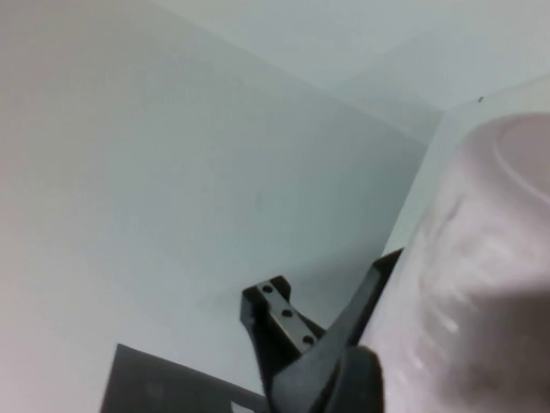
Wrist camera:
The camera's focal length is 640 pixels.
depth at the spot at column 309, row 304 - 123.4 centimeters
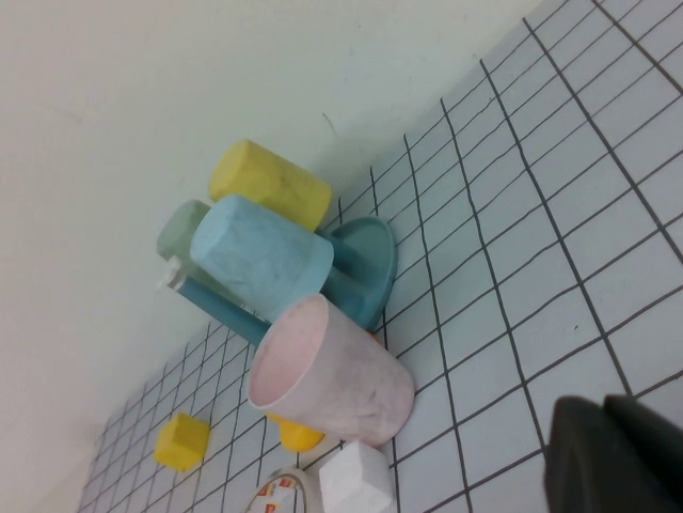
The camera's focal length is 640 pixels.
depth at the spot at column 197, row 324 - 75.3 centimeters
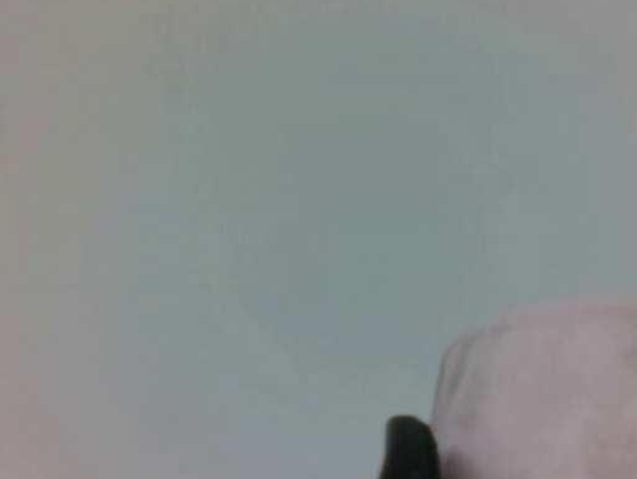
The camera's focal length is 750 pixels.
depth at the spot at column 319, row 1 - 37.7 centimeters
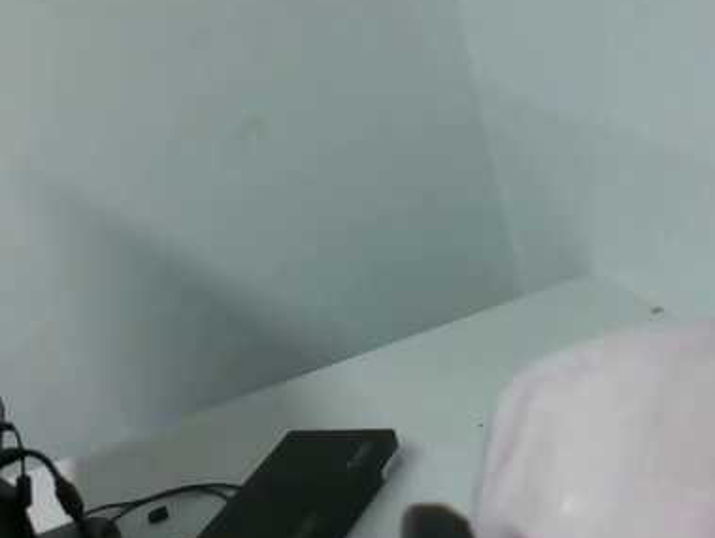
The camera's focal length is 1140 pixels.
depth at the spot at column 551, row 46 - 102.3 centimeters
